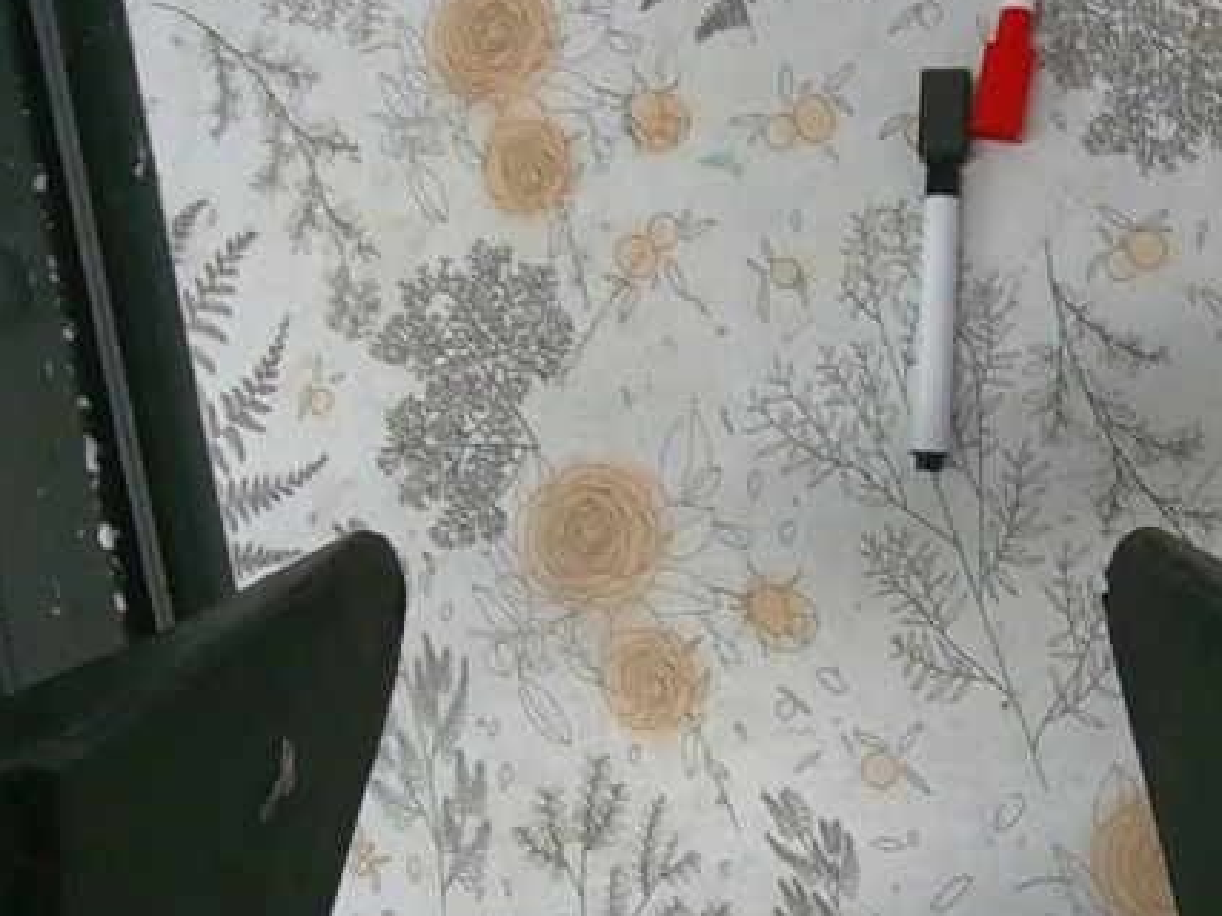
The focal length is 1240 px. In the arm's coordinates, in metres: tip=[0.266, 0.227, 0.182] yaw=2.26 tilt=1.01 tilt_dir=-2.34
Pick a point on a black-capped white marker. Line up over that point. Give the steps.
Black-capped white marker: at (945, 98)
Going straight down, the gripper lands at: (889, 561)
Error right in the image: about 0.018 m
Error up in the image: about 0.118 m
Image right, in the arm's axes = (cos(yaw), sin(yaw)) = (cos(2.26), sin(2.26)) = (-0.636, 0.772)
Image up, in the arm's axes = (-sin(yaw), cos(yaw)) = (-0.772, -0.636)
Move = error right * image right + error up * image up = 0.018 * (-0.636, 0.772) + 0.118 * (-0.772, -0.636) = (-0.103, -0.061) m
New position = tip + move = (0.266, 0.227) + (-0.103, -0.061) = (0.163, 0.166) m
Length of the move = sqrt((-0.103)^2 + (-0.061)^2) = 0.120 m
Lined up before the move (within 0.02 m)? 0.120 >= 0.02, so no
